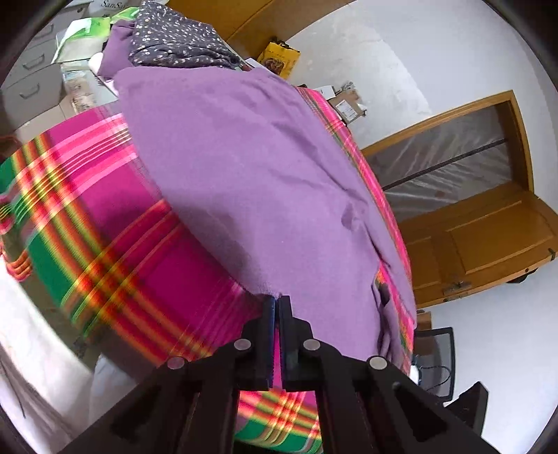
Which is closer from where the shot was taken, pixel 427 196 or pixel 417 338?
pixel 417 338

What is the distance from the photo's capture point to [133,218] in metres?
0.099

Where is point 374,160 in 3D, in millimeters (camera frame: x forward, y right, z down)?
(1558, 819, -703)

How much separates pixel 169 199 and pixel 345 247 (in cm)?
20.5

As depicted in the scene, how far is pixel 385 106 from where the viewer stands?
1047 mm

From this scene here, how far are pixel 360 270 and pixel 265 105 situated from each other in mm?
243

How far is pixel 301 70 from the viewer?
107.9 cm

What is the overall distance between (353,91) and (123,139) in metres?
1.398

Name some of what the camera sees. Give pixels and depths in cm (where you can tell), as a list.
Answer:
- purple garment [262,168]: 18.1 cm
- wooden door [481,238]
- dark floral garment [178,42]

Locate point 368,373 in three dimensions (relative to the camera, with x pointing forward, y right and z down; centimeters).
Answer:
(6.3, 3.4, 4.7)

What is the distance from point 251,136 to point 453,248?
1521 millimetres

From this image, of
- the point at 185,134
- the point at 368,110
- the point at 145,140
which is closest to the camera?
the point at 145,140

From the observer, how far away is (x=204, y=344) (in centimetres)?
10.9

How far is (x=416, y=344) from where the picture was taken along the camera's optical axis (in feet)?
2.968

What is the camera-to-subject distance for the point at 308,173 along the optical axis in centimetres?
23.5

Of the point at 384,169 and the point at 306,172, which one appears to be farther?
the point at 384,169

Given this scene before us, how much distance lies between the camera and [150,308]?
94 millimetres

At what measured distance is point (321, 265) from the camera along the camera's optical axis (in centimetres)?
20.7
